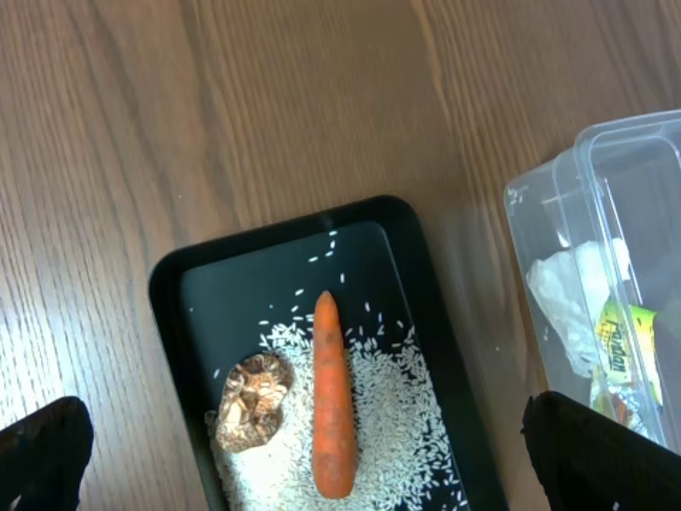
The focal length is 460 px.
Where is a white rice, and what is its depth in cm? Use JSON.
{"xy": [402, 440], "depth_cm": 33.9}
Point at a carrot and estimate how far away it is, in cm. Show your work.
Location: (332, 409)
Edges: (314, 394), (351, 394)
Size in the image = 351 − 314 = 37 px
Physical size ≈ 2.6 cm
Distance from the camera = focal length × physical size ÷ size in the image = 460 × 2.6 ÷ 37 = 32.3 cm
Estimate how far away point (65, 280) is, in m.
0.303
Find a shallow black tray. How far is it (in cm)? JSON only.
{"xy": [226, 283], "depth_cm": 32.4}
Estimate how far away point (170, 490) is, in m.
0.302
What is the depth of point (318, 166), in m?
0.352
